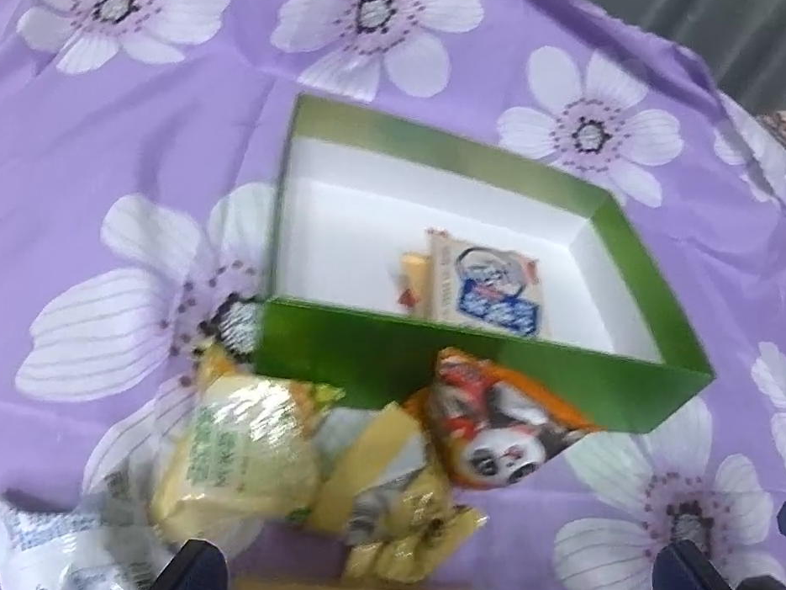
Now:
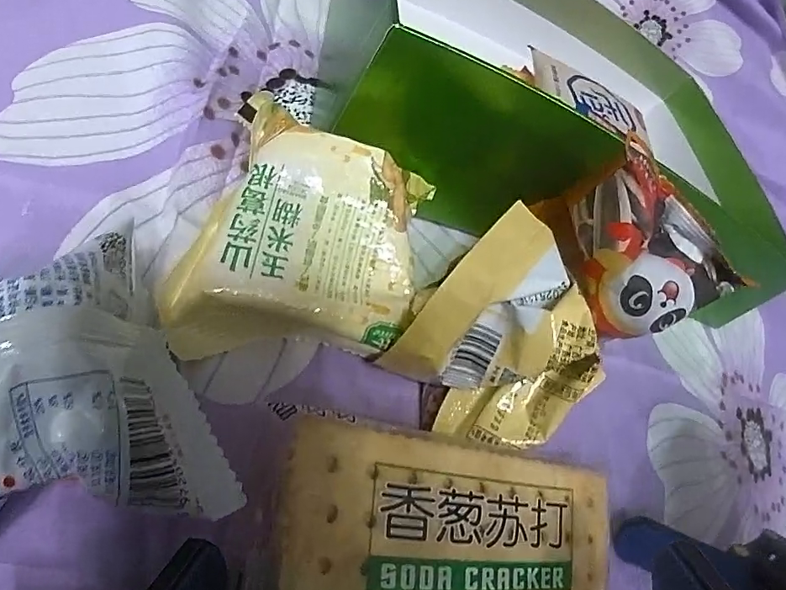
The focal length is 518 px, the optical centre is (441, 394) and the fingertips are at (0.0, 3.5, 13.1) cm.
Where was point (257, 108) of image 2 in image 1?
[204, 350]
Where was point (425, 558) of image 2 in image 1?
out of view
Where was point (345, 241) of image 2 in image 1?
[267, 454]
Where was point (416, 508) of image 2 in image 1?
out of view
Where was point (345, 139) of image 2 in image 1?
[262, 377]
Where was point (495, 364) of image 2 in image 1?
[378, 528]
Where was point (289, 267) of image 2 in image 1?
[232, 477]
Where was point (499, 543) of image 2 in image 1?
out of view
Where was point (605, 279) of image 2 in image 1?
[454, 455]
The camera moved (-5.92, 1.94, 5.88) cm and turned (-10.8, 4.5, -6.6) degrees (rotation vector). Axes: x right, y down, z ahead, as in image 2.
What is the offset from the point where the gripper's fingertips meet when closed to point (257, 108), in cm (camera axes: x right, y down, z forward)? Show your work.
In image 1: (204, 350)
Lens distortion: too large to triangulate
Depth ≈ 13.8 cm
Right of the camera ≈ -5.8 cm
Down from the camera ≈ -9.0 cm
From the fingertips = (right, down, depth) − fingertips = (-5.8, -9.0, 13.8) − (0.0, 3.5, 13.1) = (-5.8, -12.5, 0.7) cm
Would closing now pinch that exact spot? no
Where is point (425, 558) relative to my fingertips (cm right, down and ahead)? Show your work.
In image 1: out of view, so can't triangulate
Depth ≈ 11.5 cm
Right of the camera ≈ -0.4 cm
Down from the camera ≈ 3.8 cm
From the fingertips = (right, down, depth) − fingertips = (-0.4, 3.8, 11.5) − (0.0, 3.5, 13.1) = (-0.4, 0.3, -1.6) cm
Would closing now pinch that exact spot? yes
